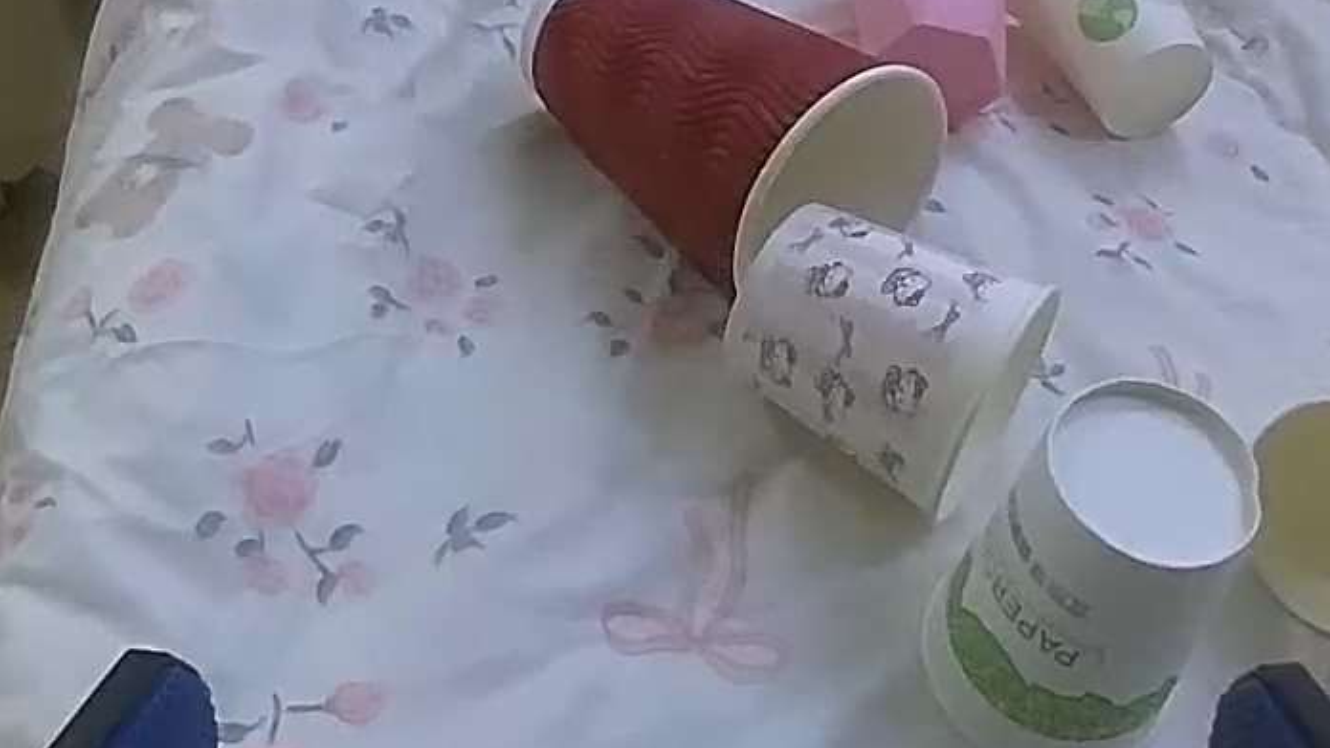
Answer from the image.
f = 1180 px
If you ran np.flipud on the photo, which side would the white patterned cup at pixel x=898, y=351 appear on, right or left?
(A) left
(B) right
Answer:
(B)
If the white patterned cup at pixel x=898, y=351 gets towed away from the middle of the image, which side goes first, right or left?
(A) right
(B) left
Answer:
(A)
